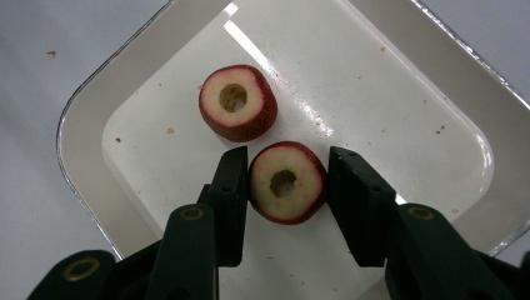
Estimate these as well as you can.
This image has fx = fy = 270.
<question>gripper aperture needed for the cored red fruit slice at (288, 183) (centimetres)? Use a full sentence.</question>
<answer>Measured across, the cored red fruit slice at (288, 183) comes to 2.2 cm.</answer>
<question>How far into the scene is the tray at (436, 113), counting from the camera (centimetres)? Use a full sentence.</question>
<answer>From where the picture was taken, the tray at (436, 113) is about 10.9 cm away.</answer>
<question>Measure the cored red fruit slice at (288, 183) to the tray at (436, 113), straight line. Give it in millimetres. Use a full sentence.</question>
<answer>The segment joining the cored red fruit slice at (288, 183) and the tray at (436, 113) has a length of 70 mm.</answer>
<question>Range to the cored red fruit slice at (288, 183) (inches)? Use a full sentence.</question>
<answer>The camera sees the cored red fruit slice at (288, 183) at a depth of 3.4 in.</answer>
